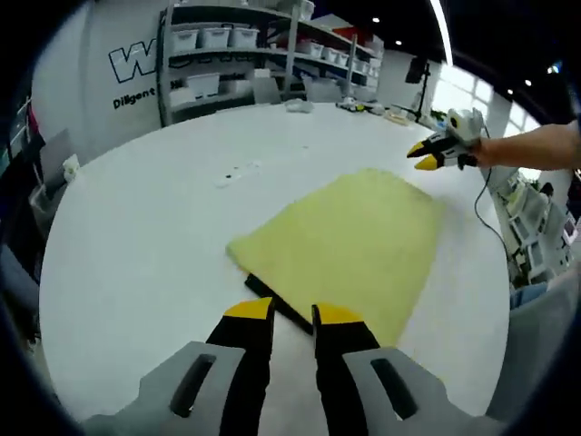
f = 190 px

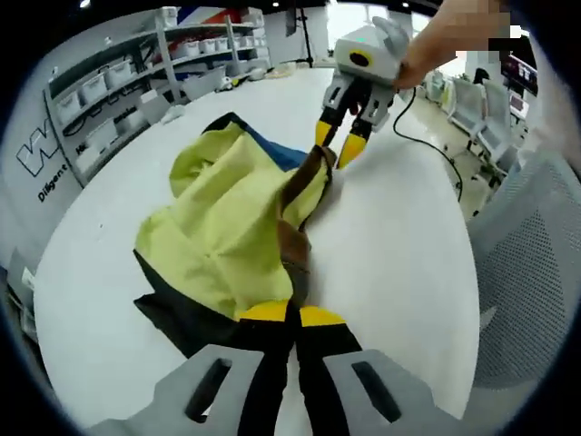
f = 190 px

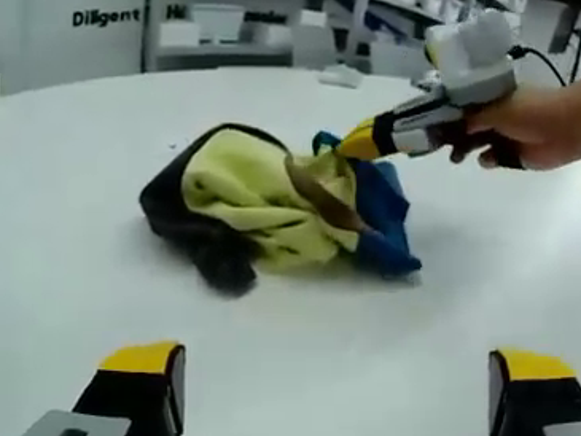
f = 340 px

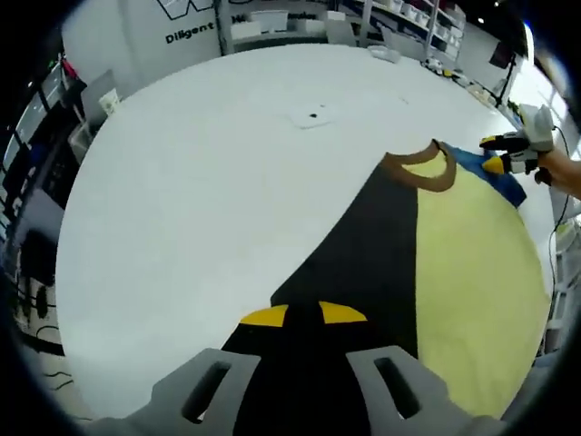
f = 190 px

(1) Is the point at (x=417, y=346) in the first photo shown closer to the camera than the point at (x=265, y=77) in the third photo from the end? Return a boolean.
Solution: true
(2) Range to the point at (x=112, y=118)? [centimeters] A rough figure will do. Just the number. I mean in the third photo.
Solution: 53
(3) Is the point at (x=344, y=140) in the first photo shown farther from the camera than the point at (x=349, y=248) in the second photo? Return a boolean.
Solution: true
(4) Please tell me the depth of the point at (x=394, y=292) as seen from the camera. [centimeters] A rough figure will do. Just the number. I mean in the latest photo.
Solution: 12
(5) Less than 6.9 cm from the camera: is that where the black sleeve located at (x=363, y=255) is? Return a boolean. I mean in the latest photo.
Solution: false
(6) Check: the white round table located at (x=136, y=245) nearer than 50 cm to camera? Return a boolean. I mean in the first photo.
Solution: true
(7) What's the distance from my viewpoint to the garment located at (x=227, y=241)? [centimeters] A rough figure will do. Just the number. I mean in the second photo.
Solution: 15
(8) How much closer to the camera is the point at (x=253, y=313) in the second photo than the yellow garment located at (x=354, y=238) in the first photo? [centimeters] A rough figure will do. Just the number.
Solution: 16
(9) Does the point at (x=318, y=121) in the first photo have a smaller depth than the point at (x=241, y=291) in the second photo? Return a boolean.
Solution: false
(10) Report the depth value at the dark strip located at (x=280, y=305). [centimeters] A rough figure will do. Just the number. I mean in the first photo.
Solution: 17
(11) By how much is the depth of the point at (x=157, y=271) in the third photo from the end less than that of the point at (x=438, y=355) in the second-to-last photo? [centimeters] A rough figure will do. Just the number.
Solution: 7
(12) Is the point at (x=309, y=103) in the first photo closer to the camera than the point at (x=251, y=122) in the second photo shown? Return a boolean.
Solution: false
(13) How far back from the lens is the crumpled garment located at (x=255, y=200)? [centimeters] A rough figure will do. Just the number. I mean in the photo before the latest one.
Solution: 26
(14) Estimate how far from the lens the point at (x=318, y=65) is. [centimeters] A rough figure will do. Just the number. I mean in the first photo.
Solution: 277
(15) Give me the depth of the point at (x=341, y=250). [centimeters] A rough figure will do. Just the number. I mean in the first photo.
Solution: 23
